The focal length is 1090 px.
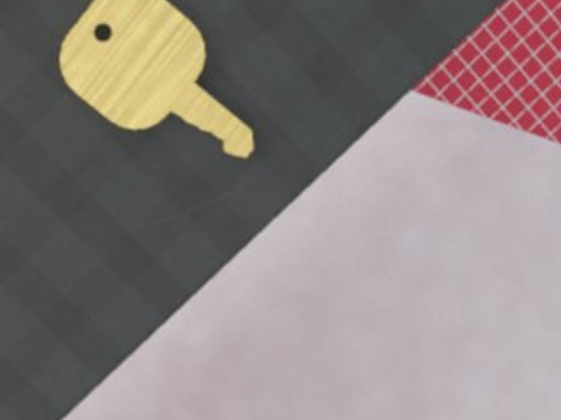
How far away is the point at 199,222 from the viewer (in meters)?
0.25

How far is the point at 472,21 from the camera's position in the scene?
0.815ft

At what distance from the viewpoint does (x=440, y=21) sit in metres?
0.25

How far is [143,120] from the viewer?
23.5 cm

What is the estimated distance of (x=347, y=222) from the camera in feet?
2.92

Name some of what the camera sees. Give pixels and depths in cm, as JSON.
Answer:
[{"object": "key", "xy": [144, 66], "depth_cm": 23.2}]

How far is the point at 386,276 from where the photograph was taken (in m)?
0.76

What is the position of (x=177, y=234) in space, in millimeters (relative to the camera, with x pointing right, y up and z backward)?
(-23, -5, -245)

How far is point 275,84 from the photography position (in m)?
0.24

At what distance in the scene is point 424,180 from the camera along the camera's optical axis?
2.762 ft
